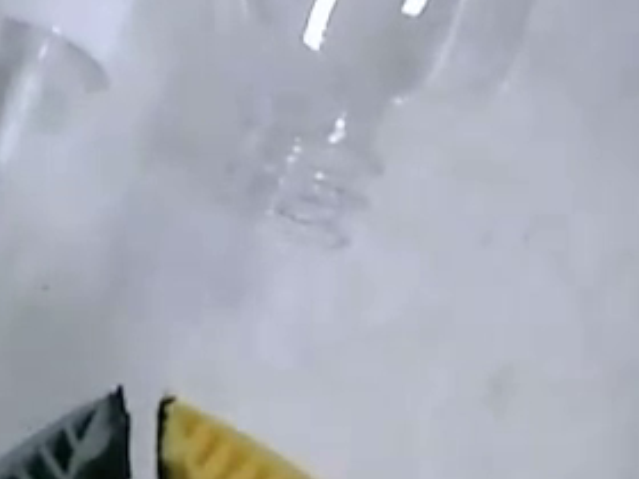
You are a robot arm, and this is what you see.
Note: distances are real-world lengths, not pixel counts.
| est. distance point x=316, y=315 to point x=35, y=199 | 48 millimeters |
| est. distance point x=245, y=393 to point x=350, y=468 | 19 millimeters |
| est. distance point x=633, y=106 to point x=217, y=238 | 68 millimeters |
